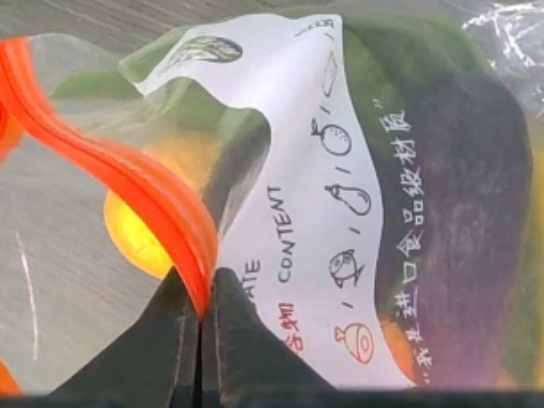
From this vantage point, how far off is the surface at (218, 15), in millimeters?
375 mm
Is the surface at (541, 118) or is the surface at (49, 296) the farther one from the camera?
The surface at (49, 296)
What is the distance between the camera and the surface at (15, 221), in millimeters?
415 mm
